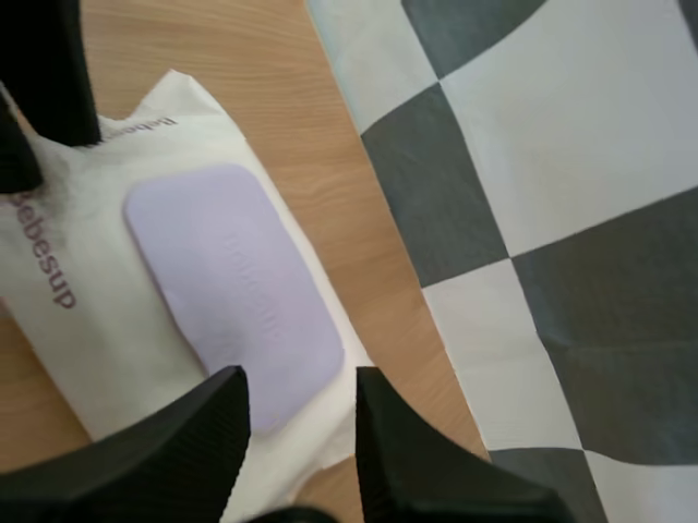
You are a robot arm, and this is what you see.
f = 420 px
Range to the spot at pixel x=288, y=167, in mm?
I'd say 322 mm.
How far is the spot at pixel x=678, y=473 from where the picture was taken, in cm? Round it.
Maybe 26 cm.
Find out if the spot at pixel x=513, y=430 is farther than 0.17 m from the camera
yes
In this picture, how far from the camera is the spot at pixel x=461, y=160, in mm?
Depth: 345 mm.
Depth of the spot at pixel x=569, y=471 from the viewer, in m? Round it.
Around 0.33 m.
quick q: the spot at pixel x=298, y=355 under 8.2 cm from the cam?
no
